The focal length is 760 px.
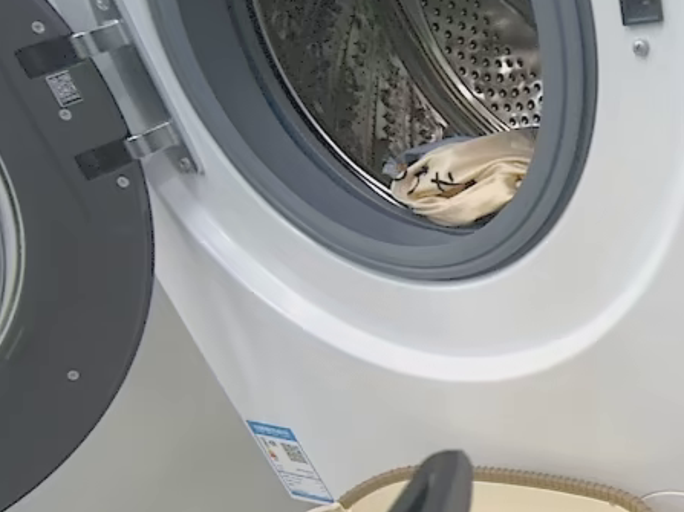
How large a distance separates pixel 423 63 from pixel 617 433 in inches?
19.29

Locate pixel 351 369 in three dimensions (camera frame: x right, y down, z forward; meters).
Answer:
(0.007, 0.093, 0.645)

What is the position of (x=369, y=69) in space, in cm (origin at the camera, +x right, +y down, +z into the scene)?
(3.1, -18.4, 80.8)

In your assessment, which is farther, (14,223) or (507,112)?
(507,112)

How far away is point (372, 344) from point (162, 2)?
0.276 metres

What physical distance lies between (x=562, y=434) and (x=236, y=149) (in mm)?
319

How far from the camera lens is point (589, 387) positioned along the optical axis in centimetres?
49.1

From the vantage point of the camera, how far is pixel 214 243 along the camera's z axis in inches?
26.65

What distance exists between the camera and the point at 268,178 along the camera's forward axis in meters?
0.615

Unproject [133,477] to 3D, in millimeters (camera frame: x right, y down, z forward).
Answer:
(-254, 283, 1052)

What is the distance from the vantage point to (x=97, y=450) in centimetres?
114.7

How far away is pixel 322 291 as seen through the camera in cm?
64.3

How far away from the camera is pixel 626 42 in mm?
381

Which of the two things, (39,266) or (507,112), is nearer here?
(39,266)

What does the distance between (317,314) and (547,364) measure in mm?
214

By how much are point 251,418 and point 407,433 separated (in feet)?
0.659

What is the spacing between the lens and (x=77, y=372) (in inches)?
24.83

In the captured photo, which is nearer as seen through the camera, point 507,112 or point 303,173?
point 303,173

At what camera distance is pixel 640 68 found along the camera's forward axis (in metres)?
0.382

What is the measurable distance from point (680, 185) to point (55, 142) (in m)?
0.422

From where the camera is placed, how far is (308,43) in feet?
2.413
